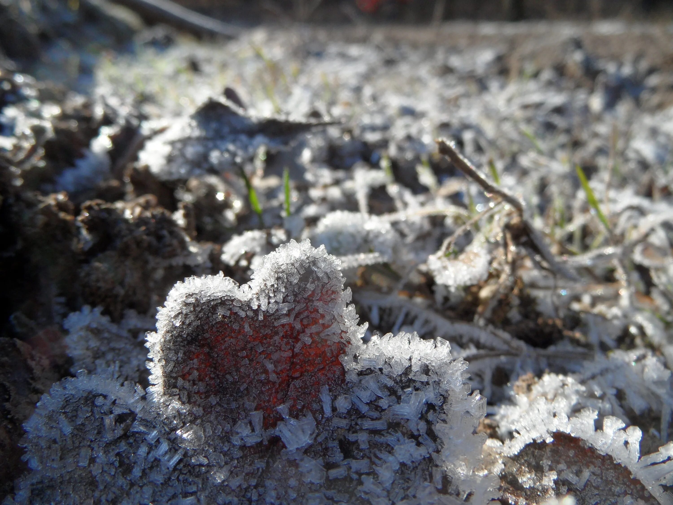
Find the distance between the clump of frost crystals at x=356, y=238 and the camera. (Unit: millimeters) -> It's about 113 mm away.
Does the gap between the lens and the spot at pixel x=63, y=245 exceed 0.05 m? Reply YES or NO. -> YES
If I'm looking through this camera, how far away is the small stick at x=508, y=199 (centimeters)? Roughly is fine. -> 11 cm, roughly.
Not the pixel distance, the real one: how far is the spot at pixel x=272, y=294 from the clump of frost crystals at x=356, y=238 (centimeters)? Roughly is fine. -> Estimated: 4 cm.
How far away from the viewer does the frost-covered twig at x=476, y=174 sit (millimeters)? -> Looks like 106 mm.
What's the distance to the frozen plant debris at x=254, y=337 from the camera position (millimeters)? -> 79 mm, roughly.
